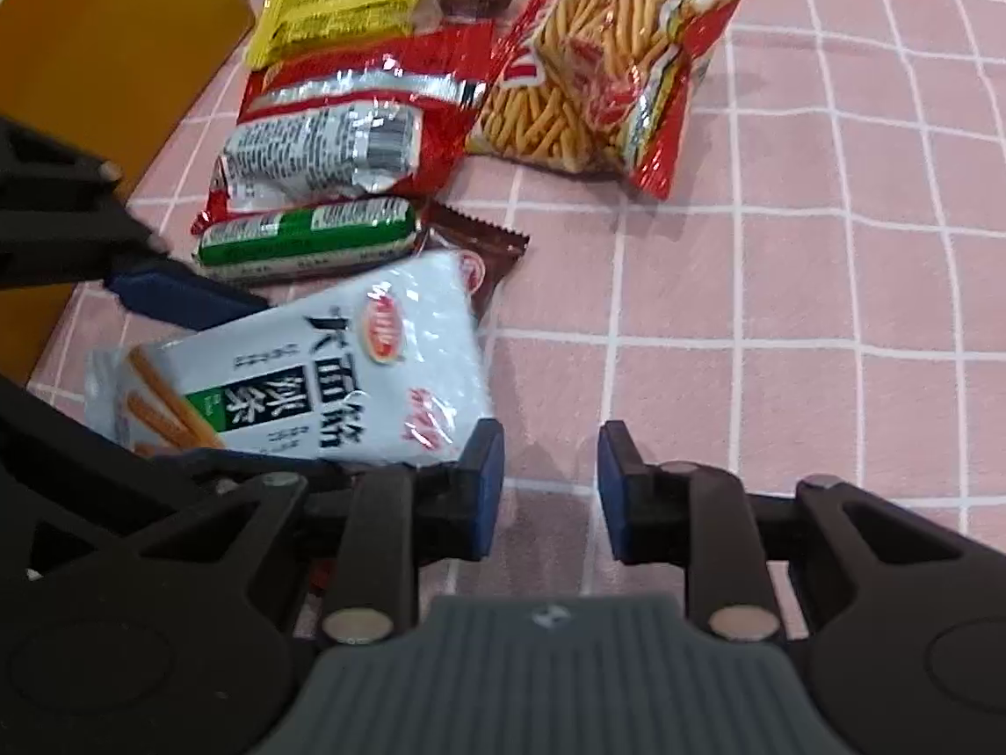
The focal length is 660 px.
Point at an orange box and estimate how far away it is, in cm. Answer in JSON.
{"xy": [88, 22], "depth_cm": 20.3}
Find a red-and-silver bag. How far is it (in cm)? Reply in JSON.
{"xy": [351, 119], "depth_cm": 21.6}
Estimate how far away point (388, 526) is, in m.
0.075
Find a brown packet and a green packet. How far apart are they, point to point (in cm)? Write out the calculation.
Brown packet: pixel (488, 250), depth: about 20.5 cm
Green packet: pixel (307, 233), depth: about 20.6 cm
Gap across the image: about 6.1 cm
Depth gap = 20.6 - 20.5 = 0.1 cm
Straight-line distance = sqrt(gap across the image^2 + depth gap^2) = sqrt(6.1^2 + 0.1^2) = 6.1 cm
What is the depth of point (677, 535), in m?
0.091
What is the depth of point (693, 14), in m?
0.192
